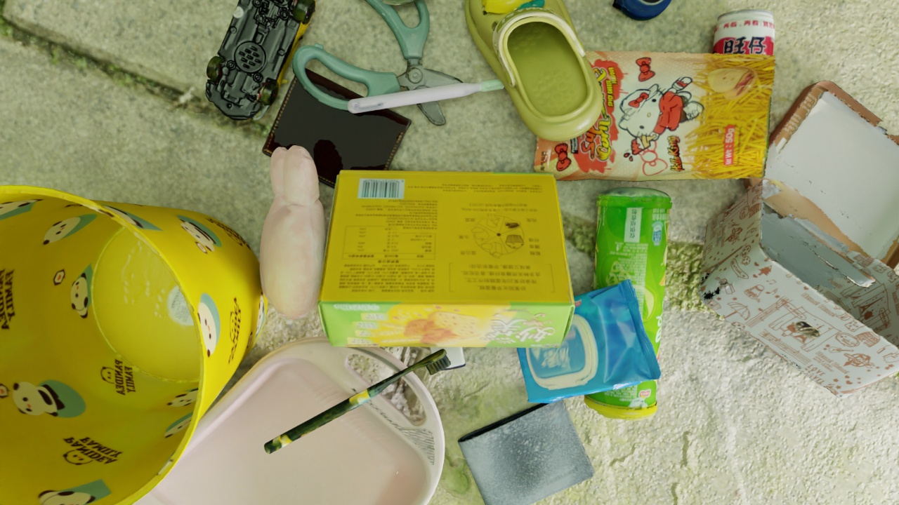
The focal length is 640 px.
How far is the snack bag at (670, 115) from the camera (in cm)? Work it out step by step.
Edge pixels: (537, 139), (766, 144)
Actual size parallel to the image plane ≈ 21.3 cm
Apparent size = sqrt((766 - 537)^2 + (144 - 139)^2) = 229 px
Depth = focal length * actual size / apparent size = 640 * 21.3 / 229 = 59.5 cm
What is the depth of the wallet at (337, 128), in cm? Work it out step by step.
Edge pixels: (279, 108), (390, 163)
Actual size parallel to the image plane ≈ 12.3 cm
Apparent size = sqrt((390 - 279)^2 + (163 - 108)^2) = 124 px
Depth = focal length * actual size / apparent size = 640 * 12.3 / 124 = 63.5 cm
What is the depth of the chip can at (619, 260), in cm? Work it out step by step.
Edge pixels: (635, 187), (620, 419)
Actual size parallel to the image plane ≈ 22.8 cm
Apparent size = sqrt((635 - 620)^2 + (419 - 187)^2) = 232 px
Depth = focal length * actual size / apparent size = 640 * 22.8 / 232 = 62.9 cm
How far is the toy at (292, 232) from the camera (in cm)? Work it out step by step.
Edge pixels: (300, 147), (286, 317)
Actual size parallel to the image plane ≈ 16.0 cm
Apparent size = sqrt((300 - 286)^2 + (317 - 147)^2) = 171 px
Depth = focal length * actual size / apparent size = 640 * 16.0 / 171 = 59.9 cm
